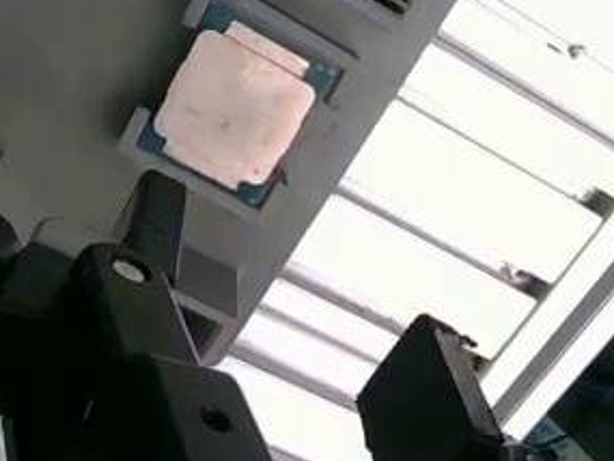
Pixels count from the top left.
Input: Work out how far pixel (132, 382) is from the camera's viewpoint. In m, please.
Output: Roughly 0.087 meters from the viewpoint.
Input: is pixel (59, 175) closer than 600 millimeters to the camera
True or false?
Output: true
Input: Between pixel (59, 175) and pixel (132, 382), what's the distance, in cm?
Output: About 22.4 centimeters.
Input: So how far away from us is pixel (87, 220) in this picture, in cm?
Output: It's about 30.5 centimeters away.
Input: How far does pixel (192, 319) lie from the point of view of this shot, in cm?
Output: I'd estimate 29.8 centimeters.
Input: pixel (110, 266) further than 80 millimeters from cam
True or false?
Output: true
